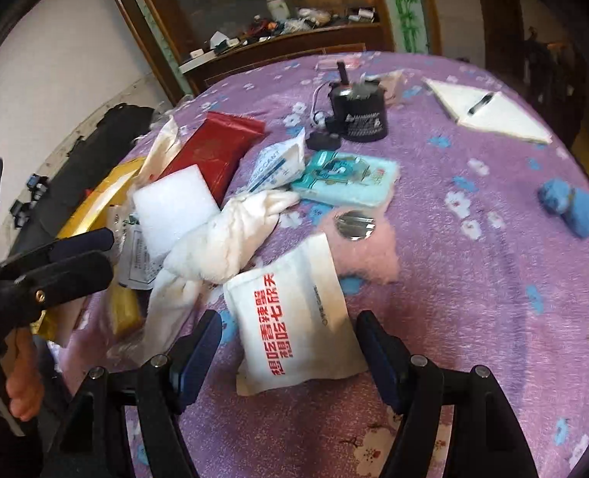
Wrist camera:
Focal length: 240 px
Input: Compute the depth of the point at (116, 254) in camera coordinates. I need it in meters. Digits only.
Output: 0.192
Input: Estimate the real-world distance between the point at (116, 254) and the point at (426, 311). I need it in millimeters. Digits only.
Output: 268
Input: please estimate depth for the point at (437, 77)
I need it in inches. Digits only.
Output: 12.1
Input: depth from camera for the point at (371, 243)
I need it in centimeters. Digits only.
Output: 12.2
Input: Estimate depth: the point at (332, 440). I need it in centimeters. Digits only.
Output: 7.9
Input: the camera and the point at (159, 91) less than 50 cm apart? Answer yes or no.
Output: no
